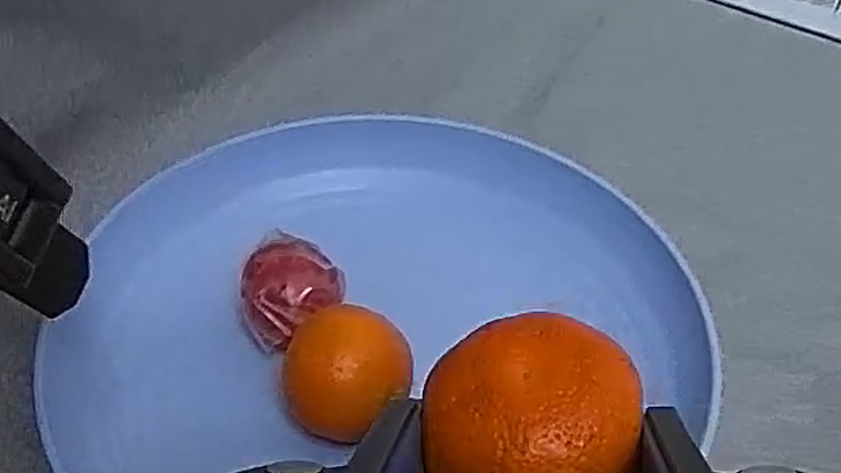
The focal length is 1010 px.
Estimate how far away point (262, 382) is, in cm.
29.3
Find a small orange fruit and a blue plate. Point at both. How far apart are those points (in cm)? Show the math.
Small orange fruit: pixel (343, 362), depth ≈ 26.8 cm
Blue plate: pixel (457, 228), depth ≈ 34.8 cm
Gap in the image plane ≈ 4.1 cm
Depth gap = 34.8 - 26.8 = 8.0 cm
Distance = sqrt(gap in the image plane^2 + depth gap^2) = sqrt(4.1^2 + 8.0^2) = 9.0 cm
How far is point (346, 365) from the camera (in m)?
0.268
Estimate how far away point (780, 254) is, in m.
0.365
